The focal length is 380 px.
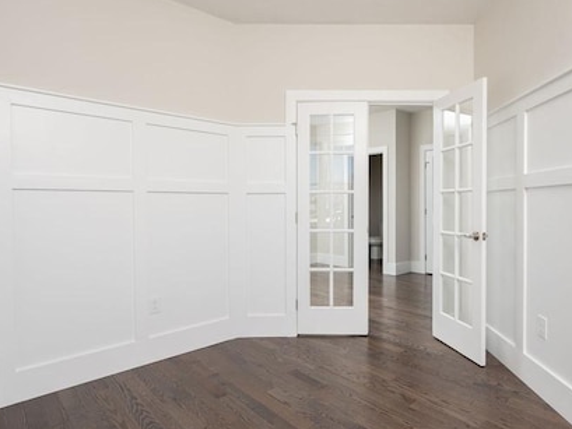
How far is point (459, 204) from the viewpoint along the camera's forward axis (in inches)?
110

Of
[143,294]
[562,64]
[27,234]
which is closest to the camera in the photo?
[562,64]

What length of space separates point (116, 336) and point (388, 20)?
315 cm

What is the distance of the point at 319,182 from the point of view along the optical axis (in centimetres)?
323

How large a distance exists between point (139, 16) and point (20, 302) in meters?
2.01

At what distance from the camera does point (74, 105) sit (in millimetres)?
2471

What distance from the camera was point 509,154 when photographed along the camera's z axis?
7.93 feet

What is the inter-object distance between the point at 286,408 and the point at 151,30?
8.77 feet

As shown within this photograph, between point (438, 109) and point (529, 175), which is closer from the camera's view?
point (529, 175)

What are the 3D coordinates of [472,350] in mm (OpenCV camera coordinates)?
(1317, 953, 2564)

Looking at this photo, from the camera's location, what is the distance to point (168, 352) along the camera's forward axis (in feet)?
9.45

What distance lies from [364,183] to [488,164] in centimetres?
98

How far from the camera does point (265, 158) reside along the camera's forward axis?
10.5 feet

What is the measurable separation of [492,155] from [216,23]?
2.43 meters

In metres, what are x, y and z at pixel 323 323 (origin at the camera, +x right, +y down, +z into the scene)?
(0.34, 0.92, 3.20)

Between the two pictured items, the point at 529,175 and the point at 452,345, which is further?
the point at 452,345

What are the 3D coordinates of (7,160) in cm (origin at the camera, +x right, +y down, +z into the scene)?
(-155, -31, 228)

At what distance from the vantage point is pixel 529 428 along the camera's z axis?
1778 mm

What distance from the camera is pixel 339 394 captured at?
2.20 m

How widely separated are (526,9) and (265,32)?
1.97 metres

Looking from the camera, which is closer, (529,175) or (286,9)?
(529,175)

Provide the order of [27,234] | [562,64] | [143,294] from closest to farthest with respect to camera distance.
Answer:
1. [562,64]
2. [27,234]
3. [143,294]

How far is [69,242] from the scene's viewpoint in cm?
248
